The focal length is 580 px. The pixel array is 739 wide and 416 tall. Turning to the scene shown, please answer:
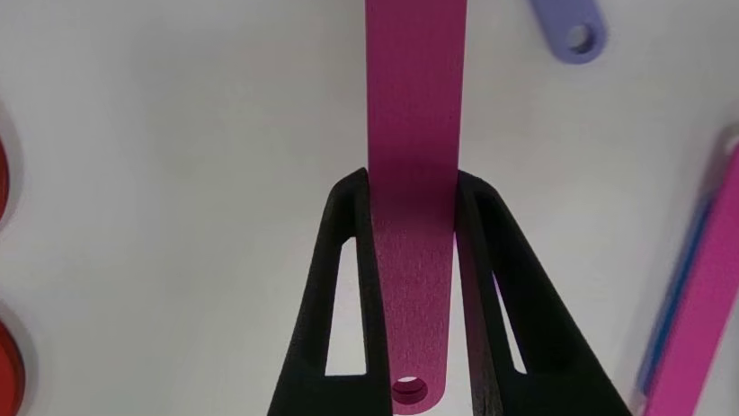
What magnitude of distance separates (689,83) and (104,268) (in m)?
0.218

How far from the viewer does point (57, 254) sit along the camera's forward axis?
0.666 feet

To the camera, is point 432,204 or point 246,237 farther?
point 246,237

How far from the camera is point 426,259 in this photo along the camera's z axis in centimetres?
12.4

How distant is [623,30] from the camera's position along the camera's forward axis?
0.654 ft

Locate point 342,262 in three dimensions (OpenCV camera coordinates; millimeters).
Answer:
(-10, 20, 211)

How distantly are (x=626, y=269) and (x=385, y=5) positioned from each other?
0.163m

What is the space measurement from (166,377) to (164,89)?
0.106m

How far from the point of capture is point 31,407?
216 millimetres

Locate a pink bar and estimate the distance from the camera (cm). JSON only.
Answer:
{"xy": [416, 166], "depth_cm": 11.6}

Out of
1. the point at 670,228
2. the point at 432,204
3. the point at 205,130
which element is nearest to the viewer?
the point at 432,204

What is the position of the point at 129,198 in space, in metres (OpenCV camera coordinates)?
(-0.083, -0.003, 0.200)

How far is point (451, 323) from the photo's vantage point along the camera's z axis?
0.216m

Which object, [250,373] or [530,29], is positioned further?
[250,373]

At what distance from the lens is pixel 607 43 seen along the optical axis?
0.200m

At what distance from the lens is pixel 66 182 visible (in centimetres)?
19.7

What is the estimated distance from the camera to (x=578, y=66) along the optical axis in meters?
0.201
